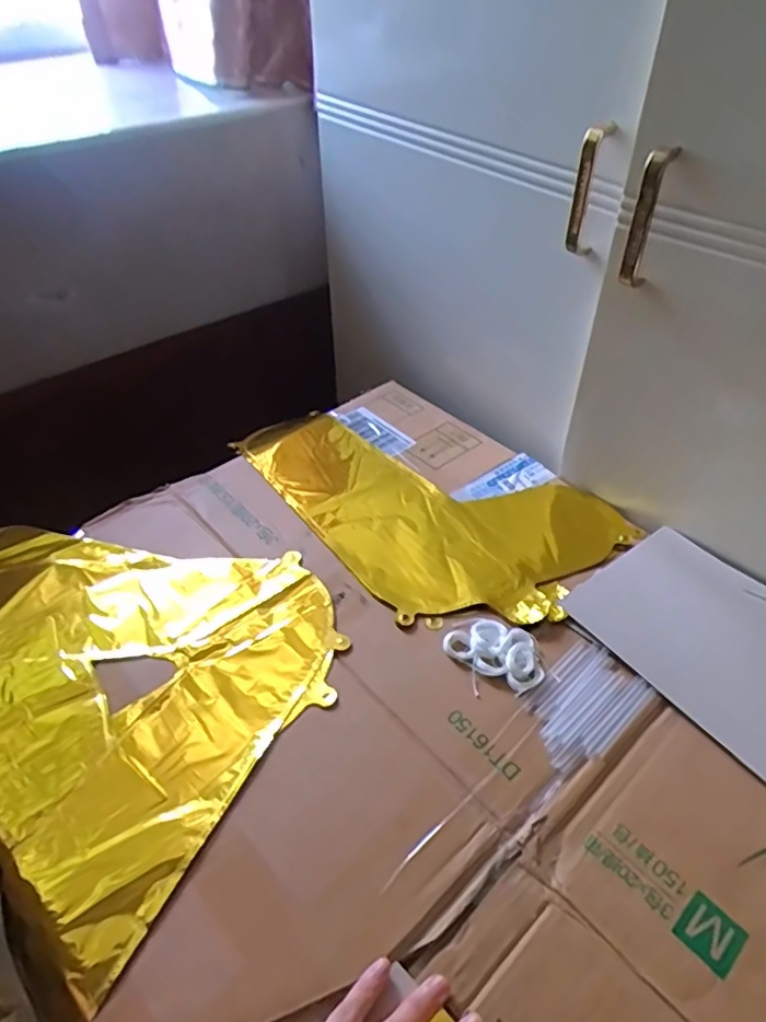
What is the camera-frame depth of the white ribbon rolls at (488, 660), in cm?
51.8
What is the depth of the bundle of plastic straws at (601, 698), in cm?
48.7
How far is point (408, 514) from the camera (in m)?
0.652
